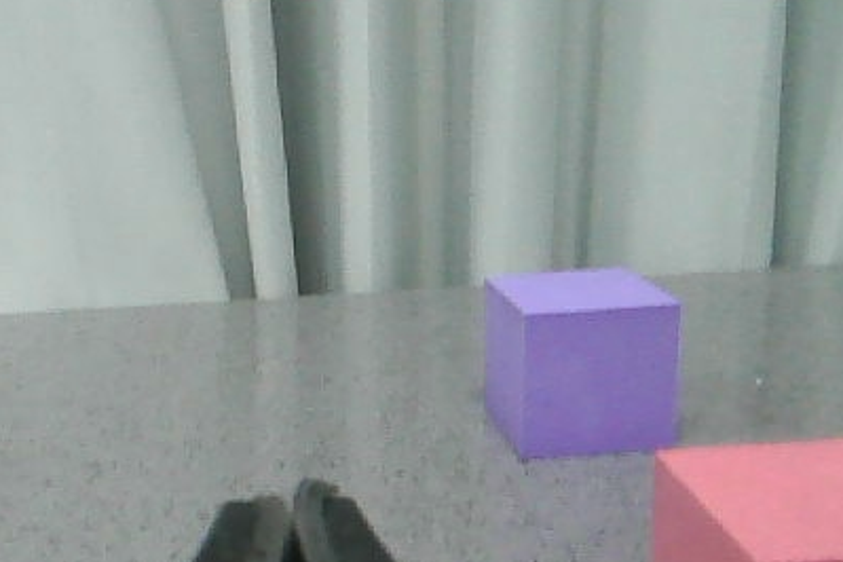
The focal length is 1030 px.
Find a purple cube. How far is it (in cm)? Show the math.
Location: (582, 343)
Opposite edges: (486, 363), (677, 363)
Span in the image = 677 - 486 = 191 px
True span ≈ 7.8 cm
Distance from the camera = focal length × true span / span in the image = 1030 × 7.8 / 191 = 42.1 cm
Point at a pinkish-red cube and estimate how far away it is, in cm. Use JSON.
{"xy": [806, 554], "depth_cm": 22.0}
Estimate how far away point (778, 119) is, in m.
0.656
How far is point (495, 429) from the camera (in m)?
0.442
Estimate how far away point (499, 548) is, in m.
0.344
